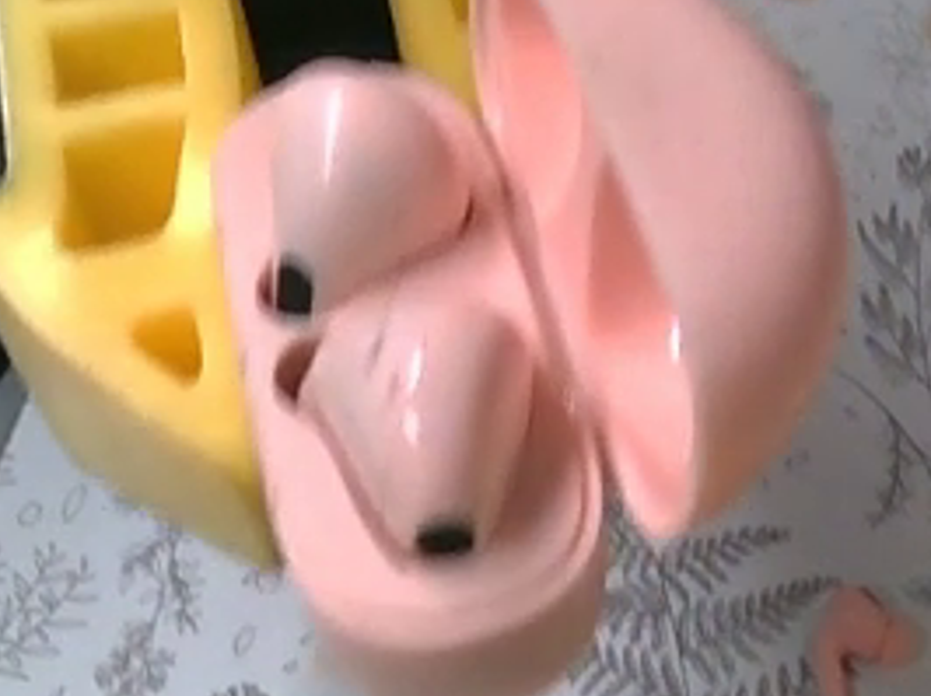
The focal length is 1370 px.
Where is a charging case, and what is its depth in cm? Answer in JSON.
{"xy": [659, 229], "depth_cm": 7.5}
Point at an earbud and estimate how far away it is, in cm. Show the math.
Pixel: (418, 396)
Edges: (380, 531), (442, 301)
Size in the image = sqrt((442 - 380)^2 + (531 - 301)^2) = 238 px
Physical size: about 1.4 cm
Depth = focal length * physical size / size in the image = 1370 * 1.4 / 238 = 8.1 cm
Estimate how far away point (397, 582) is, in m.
0.082
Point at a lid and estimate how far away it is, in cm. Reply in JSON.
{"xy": [666, 159], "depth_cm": 7.7}
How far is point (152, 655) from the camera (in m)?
0.324
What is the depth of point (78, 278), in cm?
10.5
